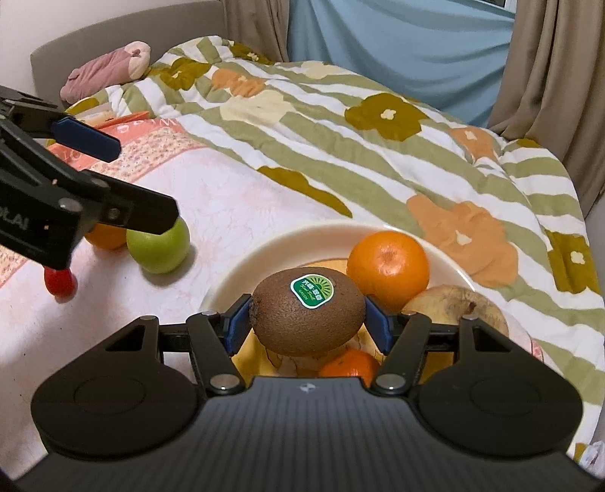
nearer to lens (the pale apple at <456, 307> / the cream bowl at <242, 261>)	pale apple
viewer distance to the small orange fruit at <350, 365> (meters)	0.14
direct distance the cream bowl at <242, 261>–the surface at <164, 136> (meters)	0.30
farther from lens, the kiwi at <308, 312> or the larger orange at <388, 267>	larger orange
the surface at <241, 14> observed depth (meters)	1.21
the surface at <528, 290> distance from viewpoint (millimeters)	422
